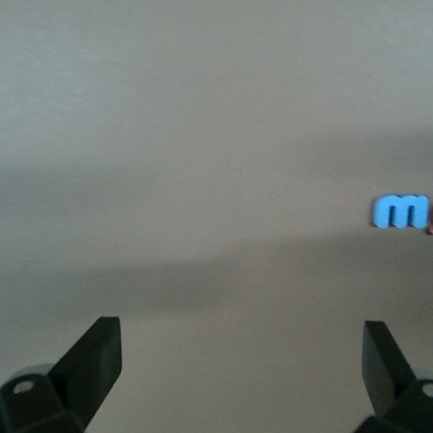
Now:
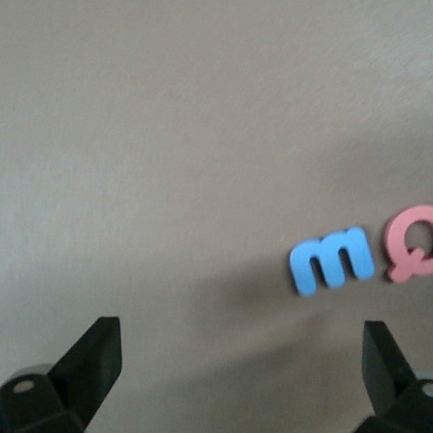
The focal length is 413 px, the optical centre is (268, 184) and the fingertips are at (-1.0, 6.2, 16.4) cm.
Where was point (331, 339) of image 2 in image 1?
[386, 259]
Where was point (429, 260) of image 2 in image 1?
out of view
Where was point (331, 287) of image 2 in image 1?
[396, 227]
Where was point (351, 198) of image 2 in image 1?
[425, 177]
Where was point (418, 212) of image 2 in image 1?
out of view
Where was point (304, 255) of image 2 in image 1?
[386, 203]
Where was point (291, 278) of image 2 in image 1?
[373, 215]
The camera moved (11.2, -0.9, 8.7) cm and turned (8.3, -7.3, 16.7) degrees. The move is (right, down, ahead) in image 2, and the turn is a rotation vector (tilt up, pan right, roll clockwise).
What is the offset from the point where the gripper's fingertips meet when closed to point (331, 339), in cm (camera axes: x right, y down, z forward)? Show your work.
In image 1: (386, 259)
Lens distortion: small
Without the rotation = (386, 259) rotated by (-8.3, 7.3, -16.7) degrees = (477, 279)
Parallax in x = 477 - 331 = 146 px
Pixels from centre = 477 - 268 = 209 px
Depth = (focal length * move right - pixels from centre * move ahead) / parallax = (413 * 11.2 - 209 * 8.7) / 146 = (4625.6 - 1818.3) / 146 = 2807.3 / 146 = 19.2 cm
Right of the camera = (x - centre x) * depth / focal length = (331 - 268) * 19.2 / 413 = 2.9 cm
Down from the camera = (y - centre y) * depth / focal length = (339 - 184) * 19.2 / 413 = 7.2 cm
From the fingertips = (right, down, depth) - fingertips = (2.9, 7.2, 19.2) - (-1.0, 6.2, 16.4) = (3.9, 1.0, 2.8) cm
Between the fingers? no
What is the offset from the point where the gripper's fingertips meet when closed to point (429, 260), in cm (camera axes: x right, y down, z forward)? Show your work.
In image 1: out of view, so can't triangulate
Estimated depth: about 18.8 cm
Right of the camera = (x - centre x) * depth / focal length = (429 - 268) * 18.8 / 413 = 7.3 cm
Down from the camera = (y - centre y) * depth / focal length = (260 - 184) * 18.8 / 413 = 3.5 cm
From the fingertips = (right, down, depth) - fingertips = (7.3, 3.5, 18.8) - (-1.0, 6.2, 16.4) = (8.3, -2.7, 2.4) cm
Between the fingers? no
